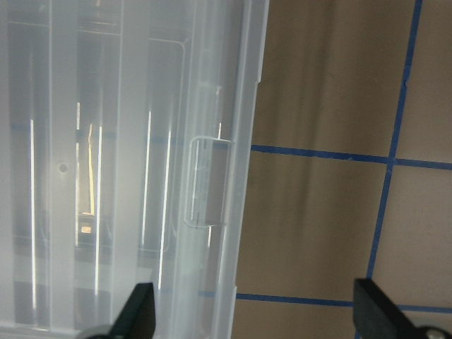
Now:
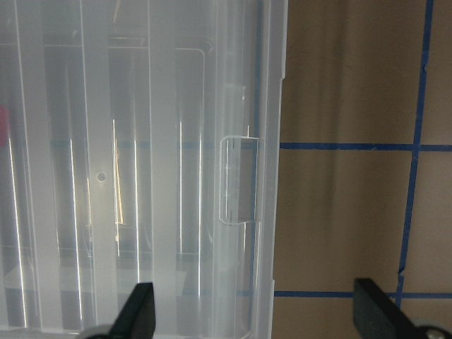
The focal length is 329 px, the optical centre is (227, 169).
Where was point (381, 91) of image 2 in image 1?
[362, 100]
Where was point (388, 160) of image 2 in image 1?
[363, 171]
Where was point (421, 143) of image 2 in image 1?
[396, 156]
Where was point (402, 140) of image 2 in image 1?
[378, 153]
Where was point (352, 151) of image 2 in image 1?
[326, 159]
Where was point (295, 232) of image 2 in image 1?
[263, 236]
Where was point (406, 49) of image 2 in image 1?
[391, 60]
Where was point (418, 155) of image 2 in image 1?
[392, 169]
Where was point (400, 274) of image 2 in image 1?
hidden
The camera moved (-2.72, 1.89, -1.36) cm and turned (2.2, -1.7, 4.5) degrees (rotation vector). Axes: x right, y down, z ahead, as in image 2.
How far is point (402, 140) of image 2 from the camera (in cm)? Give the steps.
In image 1: (378, 153)
Lens distortion: small
With the camera's turn undone = (378, 153) rotated by (-2.2, 1.7, -4.5) degrees = (388, 153)
Parallax in x = 388 − 402 = -14 px
Pixels from centre = 388 − 227 = 161 px
Depth = (focal length × move right − pixels from centre × move ahead) / parallax = (329 × (-2.72) − 161 × (-1.36)) / (-14) = (-894.88 − (-218.96)) / (-14) = -675.92 / (-14) = 48.3 cm
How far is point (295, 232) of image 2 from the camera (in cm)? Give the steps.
In image 1: (263, 236)
Lens distortion: small
With the camera's turn undone = (263, 236) rotated by (-2.2, 1.7, -4.5) degrees = (279, 246)
Parallax in x = 279 − 295 = -16 px
Pixels from centre = 279 − 227 = 52 px
Depth = (focal length × move right − pixels from centre × move ahead) / parallax = (329 × (-2.72) − 52 × (-1.36)) / (-16) = (-894.88 − (-70.72)) / (-16) = -824.16 / (-16) = 51.5 cm
